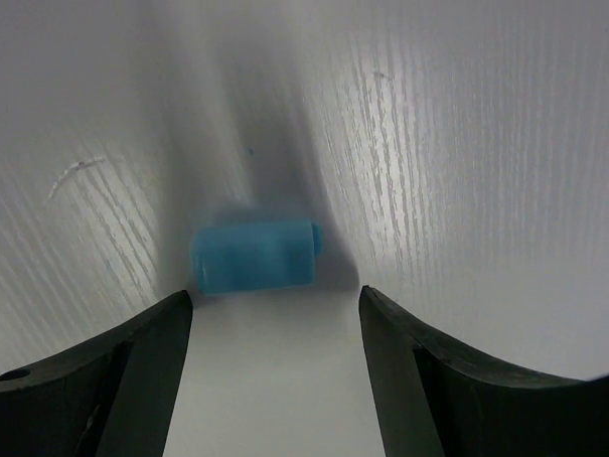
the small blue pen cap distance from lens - 5 inches
